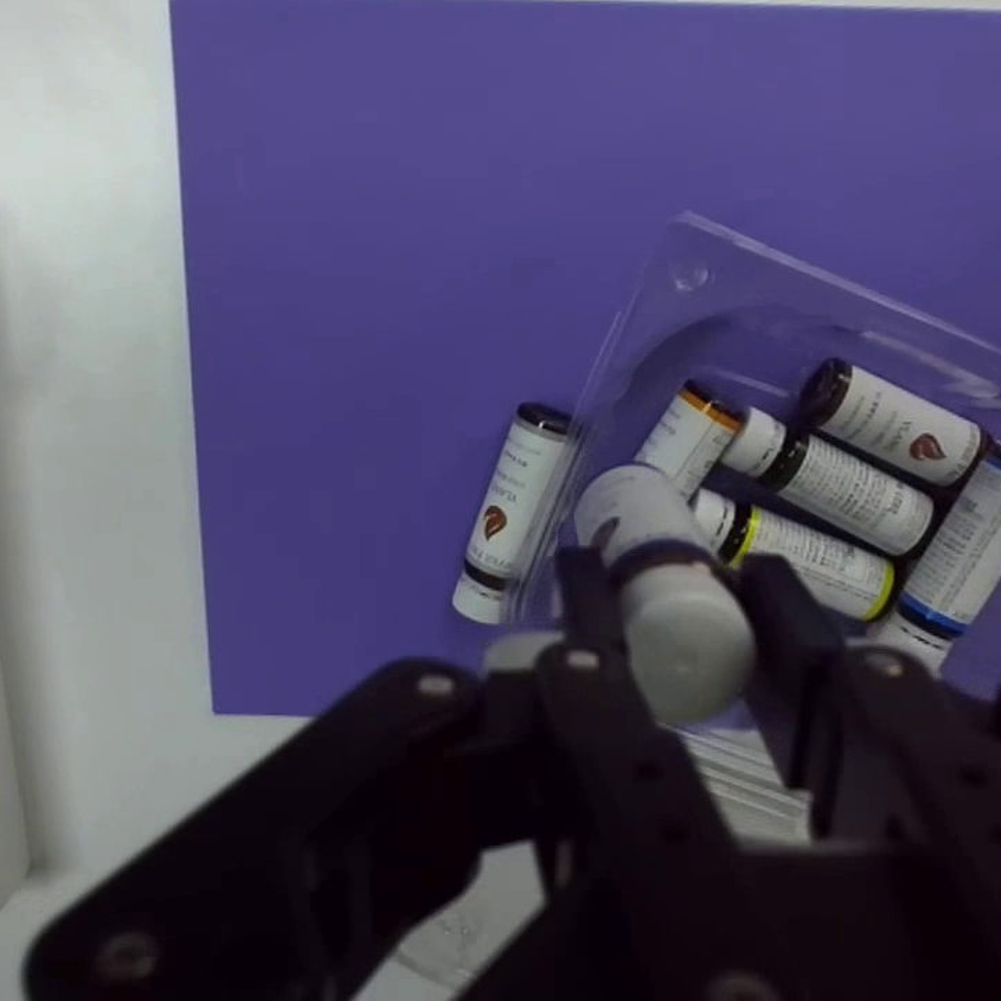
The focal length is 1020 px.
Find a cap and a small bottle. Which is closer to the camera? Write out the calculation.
Cap: at (688, 634), depth ≈ 15.9 cm
Small bottle: at (855, 408), depth ≈ 34.0 cm
Depths: 15.9 < 34.0
Closer to the camera: cap
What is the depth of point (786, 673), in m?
0.15
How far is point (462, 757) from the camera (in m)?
0.12
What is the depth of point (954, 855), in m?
0.09
